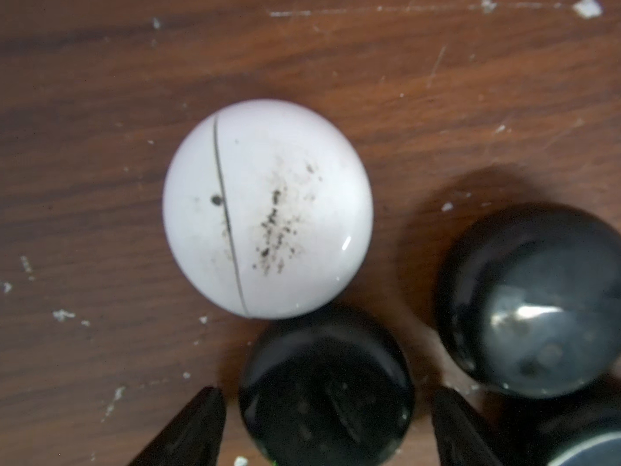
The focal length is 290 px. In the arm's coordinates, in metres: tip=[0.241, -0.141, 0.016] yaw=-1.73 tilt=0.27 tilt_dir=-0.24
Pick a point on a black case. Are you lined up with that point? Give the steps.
Black case: pixel (326, 378)
Where the gripper would land: (324, 388)
Gap right in the picture ≈ 0.000 m
Gap up in the picture ≈ 0.018 m
Picture right, in the arm's axes = (cos(yaw), sin(yaw)) = (cos(-1.73), sin(-1.73)) = (-0.159, -0.987)
Picture up, in the arm's axes = (-sin(yaw), cos(yaw)) = (0.987, -0.159)
Move = gap right × picture right + gap up × picture up = 0.000 × (-0.159, -0.987) + 0.018 × (0.987, -0.159) = (0.018, -0.003) m
Target = tip + move = (0.241, -0.141) + (0.018, -0.003) = (0.259, -0.144) m
Length of the move = √(0.018² + (-0.003)²) = 0.018 m
Lined up (within 0.02 m)? 0.018 < 0.02, so yes
